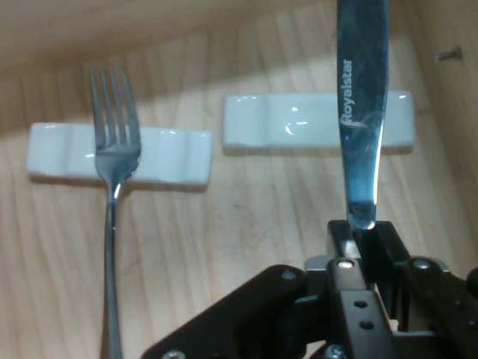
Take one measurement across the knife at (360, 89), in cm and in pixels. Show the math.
Physical span ≈ 1.6 cm
Edge pixels: (337, 90), (387, 89)
Span in the image = √((387 - 337)² + (90 - 89)²) = 50 px
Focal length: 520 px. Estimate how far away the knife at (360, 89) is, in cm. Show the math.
Distance = focal length · physical span / span in the image = 520 · 1.6 / 50 = 16.6 cm
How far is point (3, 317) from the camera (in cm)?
31.9
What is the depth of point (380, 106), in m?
0.17
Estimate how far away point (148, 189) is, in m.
0.32
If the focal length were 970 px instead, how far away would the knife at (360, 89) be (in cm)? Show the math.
Distance = focal length · physical span / span in the image = 970 · 1.6 / 50 = 31.0 cm
